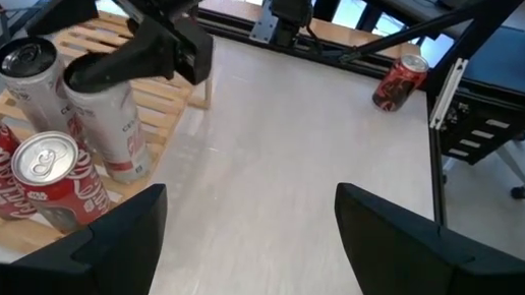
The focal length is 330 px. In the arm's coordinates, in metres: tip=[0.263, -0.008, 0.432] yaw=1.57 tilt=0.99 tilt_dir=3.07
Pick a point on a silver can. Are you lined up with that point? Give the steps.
Silver can: at (106, 115)
Spot straight below the gripper: below the picture
Error right in the picture ≈ -0.097 m
Error up in the picture ≈ 0.141 m
Picture right, in the arm's axes = (cos(yaw), sin(yaw)) = (cos(1.57), sin(1.57)) = (0.001, 1.000)
Picture up, in the arm's axes = (-sin(yaw), cos(yaw)) = (-1.000, 0.001)
Move = error right · picture right + error up · picture up = -0.097 · (0.001, 1.000) + 0.141 · (-1.000, 0.001) = (-0.141, -0.097) m
Goal = tip + move = (0.263, -0.008) + (-0.141, -0.097) = (0.122, -0.105) m
Distance to move = √((-0.141)² + (-0.097)²) = 0.171 m
Lined up (within 0.02 m)? 0.171 ≥ 0.02, so no
